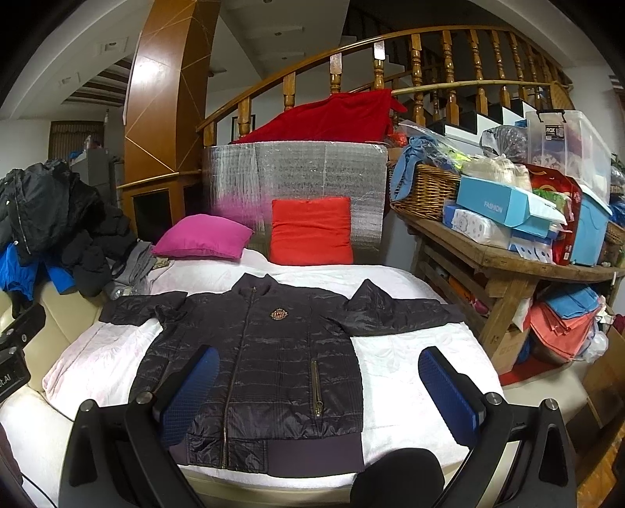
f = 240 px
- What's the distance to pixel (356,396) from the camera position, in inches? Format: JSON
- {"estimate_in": 15.6}
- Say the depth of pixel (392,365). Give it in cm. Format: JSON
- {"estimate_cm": 50.5}
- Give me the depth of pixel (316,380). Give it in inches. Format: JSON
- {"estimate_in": 17.3}
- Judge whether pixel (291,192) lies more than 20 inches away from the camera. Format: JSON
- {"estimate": true}
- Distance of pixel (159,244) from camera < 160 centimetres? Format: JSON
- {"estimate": true}
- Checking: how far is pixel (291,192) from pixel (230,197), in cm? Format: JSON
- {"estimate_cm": 33.8}
